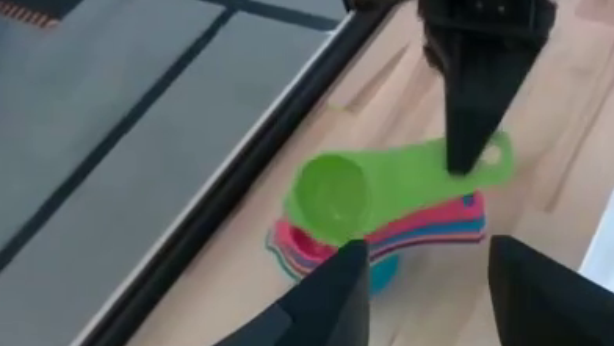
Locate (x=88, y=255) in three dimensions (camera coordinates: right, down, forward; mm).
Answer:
(-677, 261, 1702)

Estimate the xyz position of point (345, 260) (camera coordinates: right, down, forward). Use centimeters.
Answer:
(0.7, 1.6, 9.1)

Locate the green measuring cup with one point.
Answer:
(337,194)

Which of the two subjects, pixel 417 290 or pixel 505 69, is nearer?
pixel 505 69

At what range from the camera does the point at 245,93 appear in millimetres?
1947

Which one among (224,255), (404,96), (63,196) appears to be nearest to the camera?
(224,255)

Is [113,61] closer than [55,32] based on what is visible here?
Yes

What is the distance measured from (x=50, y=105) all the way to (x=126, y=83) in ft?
1.126

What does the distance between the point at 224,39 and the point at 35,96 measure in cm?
87.6

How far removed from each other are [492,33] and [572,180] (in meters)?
0.211

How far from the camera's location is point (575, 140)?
1.373ft

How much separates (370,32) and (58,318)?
1397mm

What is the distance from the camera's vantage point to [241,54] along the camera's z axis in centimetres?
210.9

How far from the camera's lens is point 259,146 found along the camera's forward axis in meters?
0.529

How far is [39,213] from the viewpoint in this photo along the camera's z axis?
1896 mm

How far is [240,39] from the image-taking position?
2176mm

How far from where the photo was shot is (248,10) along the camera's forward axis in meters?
2.301

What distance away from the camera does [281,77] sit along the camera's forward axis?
6.363 feet
